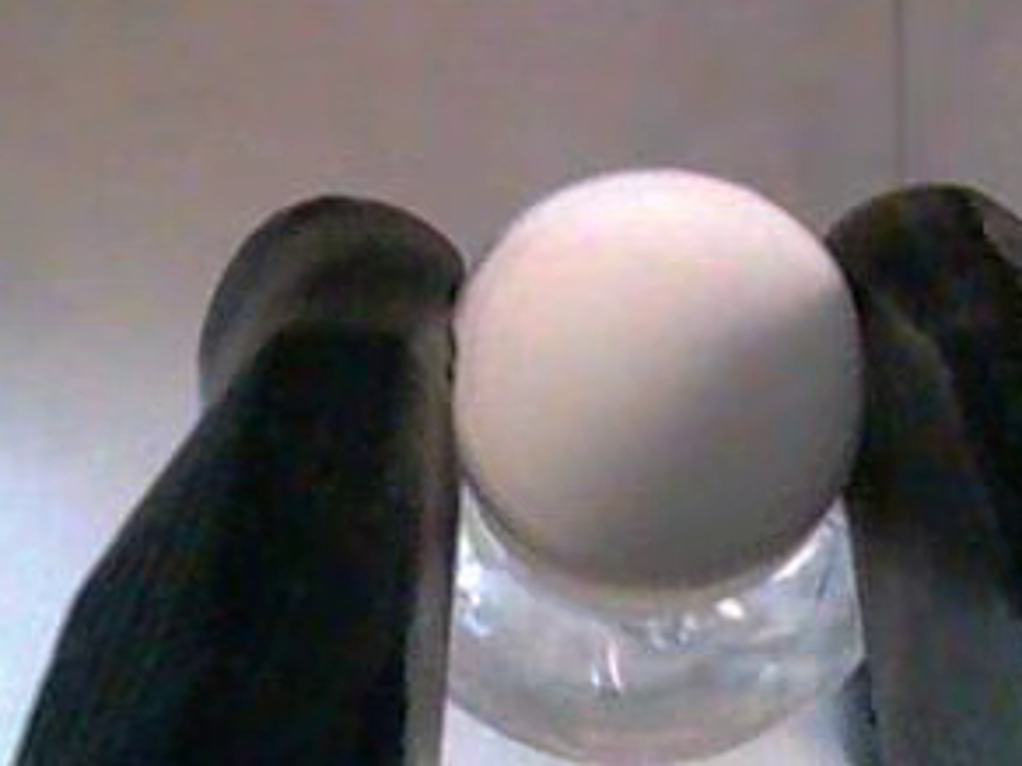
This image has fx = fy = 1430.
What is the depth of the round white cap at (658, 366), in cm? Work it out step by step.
True size ≈ 2.6 cm
Edge pixels: (658, 173), (658, 589)
Size in the image = 589 - 173 = 416 px
Depth = focal length * true size / size in the image = 1430 * 2.6 / 416 = 8.9 cm
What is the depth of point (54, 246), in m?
0.704
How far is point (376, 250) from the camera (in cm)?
8.8
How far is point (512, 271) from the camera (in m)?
0.089
